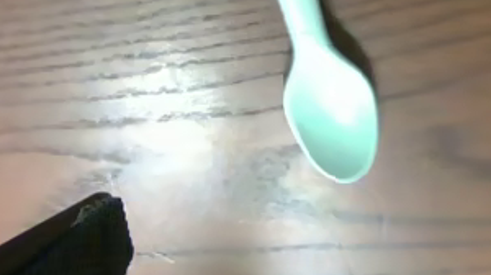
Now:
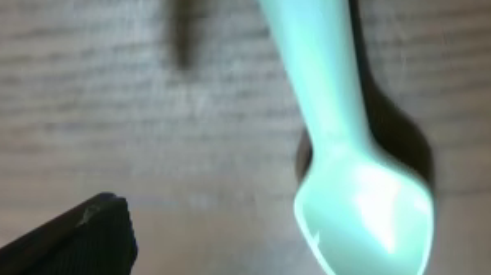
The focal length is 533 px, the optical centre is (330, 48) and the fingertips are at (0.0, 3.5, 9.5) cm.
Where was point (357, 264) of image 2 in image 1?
[328, 150]
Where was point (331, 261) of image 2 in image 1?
[309, 148]
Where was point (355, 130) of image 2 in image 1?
[318, 28]
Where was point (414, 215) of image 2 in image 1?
[363, 99]
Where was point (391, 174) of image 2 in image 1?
[343, 67]
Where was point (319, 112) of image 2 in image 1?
[294, 12]
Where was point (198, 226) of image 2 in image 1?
[209, 138]
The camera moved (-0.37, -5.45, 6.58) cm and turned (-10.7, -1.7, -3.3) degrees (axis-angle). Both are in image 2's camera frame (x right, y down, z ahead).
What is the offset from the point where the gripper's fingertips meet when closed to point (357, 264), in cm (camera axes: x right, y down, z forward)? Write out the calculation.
Same point in image 1: (328, 150)
Lens distortion: small
Corrected for the turn = (328, 150) rotated by (10.7, 1.7, 3.3) degrees = (341, 49)
Shift in y = 49 - 264 = -215 px
Pixels from centre = 49 - 48 = 1 px
Depth = (focal length · move down - pixels from centre · move ahead) / shift = (533 · (-5.45) - 1 · 6.58) / (-215) = (-2904.85 - 6.58) / (-215) = -2911.43 / (-215) = 13.5 cm
Right of the camera = (x - centre x) · depth / focal length = (357 - 330) · 13.5 / 533 = 0.7 cm
Down from the camera = (y - centre y) · depth / focal length = (264 - 48) · 13.5 / 533 = 5.5 cm
Offset = (right, down, depth) - fingertips = (0.7, 5.5, 13.5) - (0.0, 3.5, 9.5) = (0.7, 2.0, 4.0) cm
If I closed now, would that point be between the fingertips? no
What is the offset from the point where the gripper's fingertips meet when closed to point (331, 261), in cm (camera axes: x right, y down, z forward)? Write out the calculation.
Same point in image 1: (309, 148)
Lens distortion: small
Corrected for the turn = (309, 148) rotated by (10.7, 1.7, 3.3) degrees = (322, 46)
Shift in y = 46 - 261 = -215 px
Pixels from centre = 46 - 48 = -2 px
Depth = (focal length · move down - pixels from centre · move ahead) / shift = (533 · (-5.45) - (-2) · 6.58) / (-215) = (-2904.85 - (-13.16)) / (-215) = -2891.69 / (-215) = 13.4 cm
Right of the camera = (x - centre x) · depth / focal length = (331 - 330) · 13.4 / 533 = 0.0 cm
Down from the camera = (y - centre y) · depth / focal length = (261 - 48) · 13.4 / 533 = 5.4 cm
Offset = (right, down, depth) - fingertips = (0.0, 5.4, 13.4) - (0.0, 3.5, 9.5) = (0.0, 1.9, 3.9) cm
If I closed now, would that point be between the fingertips? no
